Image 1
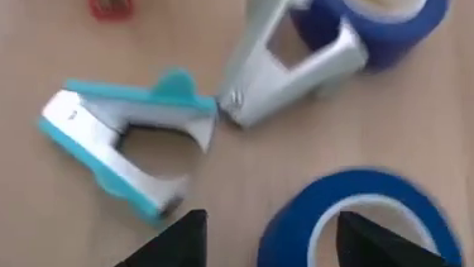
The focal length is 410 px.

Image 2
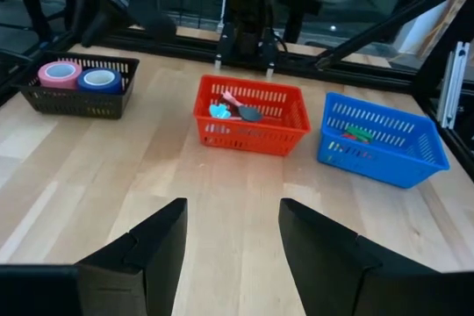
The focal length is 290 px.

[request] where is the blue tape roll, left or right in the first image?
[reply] right
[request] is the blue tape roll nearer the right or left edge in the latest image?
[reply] left
